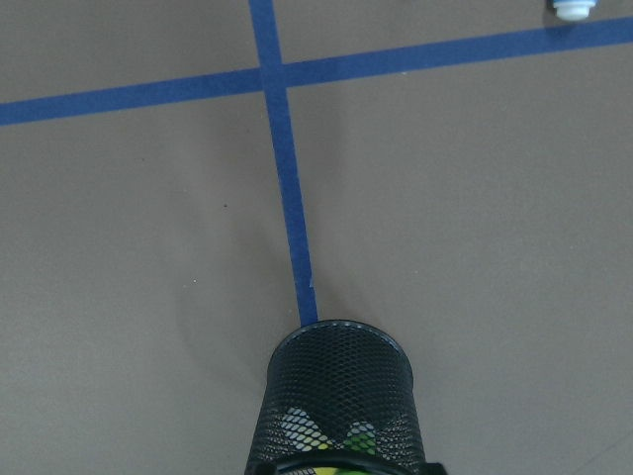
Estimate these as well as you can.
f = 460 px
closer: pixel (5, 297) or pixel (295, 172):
pixel (295, 172)
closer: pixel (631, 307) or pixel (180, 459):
pixel (631, 307)
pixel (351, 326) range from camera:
24.6cm
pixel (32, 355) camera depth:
27.2cm
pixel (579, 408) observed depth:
25.7cm
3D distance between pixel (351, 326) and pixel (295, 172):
8.8cm
